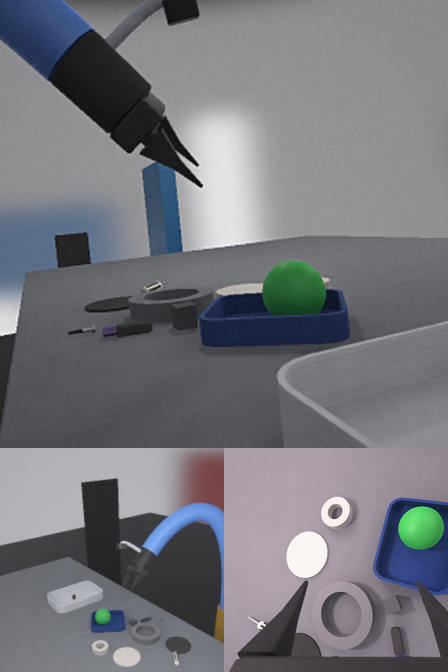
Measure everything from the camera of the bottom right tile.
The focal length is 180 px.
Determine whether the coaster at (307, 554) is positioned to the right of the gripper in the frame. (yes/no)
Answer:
no
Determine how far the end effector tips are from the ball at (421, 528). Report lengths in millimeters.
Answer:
141 millimeters
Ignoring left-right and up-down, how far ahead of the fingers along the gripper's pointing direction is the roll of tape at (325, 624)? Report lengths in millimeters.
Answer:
91 millimeters
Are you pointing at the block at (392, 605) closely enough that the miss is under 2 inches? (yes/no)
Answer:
no
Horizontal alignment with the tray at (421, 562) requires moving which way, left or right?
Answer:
right
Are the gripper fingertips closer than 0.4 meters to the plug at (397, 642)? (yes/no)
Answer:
yes
